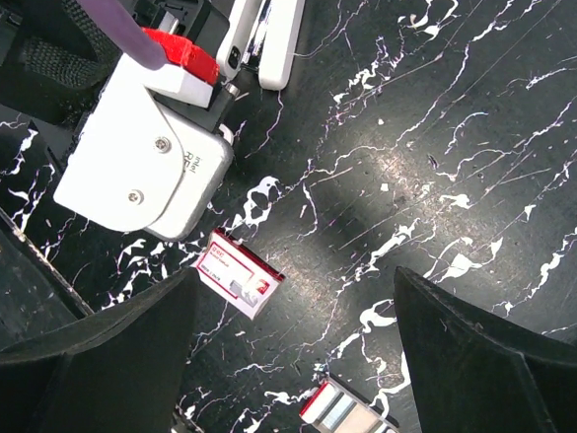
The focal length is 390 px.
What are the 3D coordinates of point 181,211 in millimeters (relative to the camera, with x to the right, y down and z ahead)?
(-36, -2, 131)

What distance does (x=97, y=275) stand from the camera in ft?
1.133

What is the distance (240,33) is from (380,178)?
5.82 inches

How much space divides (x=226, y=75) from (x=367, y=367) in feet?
0.819

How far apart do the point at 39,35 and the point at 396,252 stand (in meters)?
0.246

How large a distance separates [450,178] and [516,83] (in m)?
0.079

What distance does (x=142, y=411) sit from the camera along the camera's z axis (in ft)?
0.317

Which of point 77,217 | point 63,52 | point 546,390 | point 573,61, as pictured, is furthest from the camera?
point 77,217

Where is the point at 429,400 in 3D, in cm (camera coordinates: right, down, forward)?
(4.0, 5.2, 10.7)

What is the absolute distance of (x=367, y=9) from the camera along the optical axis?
0.288m

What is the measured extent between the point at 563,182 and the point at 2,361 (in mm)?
318

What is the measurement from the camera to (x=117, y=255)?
0.340 m

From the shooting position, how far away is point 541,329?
10.69 inches

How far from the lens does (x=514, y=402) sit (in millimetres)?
64

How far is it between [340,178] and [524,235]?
0.456 ft

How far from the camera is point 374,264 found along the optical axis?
0.295m

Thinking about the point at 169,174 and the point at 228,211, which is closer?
the point at 169,174

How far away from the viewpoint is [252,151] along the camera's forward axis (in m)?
0.311

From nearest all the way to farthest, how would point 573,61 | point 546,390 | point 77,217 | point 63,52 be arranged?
point 546,390 < point 63,52 < point 573,61 < point 77,217

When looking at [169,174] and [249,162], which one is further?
[249,162]

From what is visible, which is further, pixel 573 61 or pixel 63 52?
pixel 573 61

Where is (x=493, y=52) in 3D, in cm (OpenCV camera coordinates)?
(14.6, -11.6, 27.1)

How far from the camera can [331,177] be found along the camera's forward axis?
29.9 centimetres
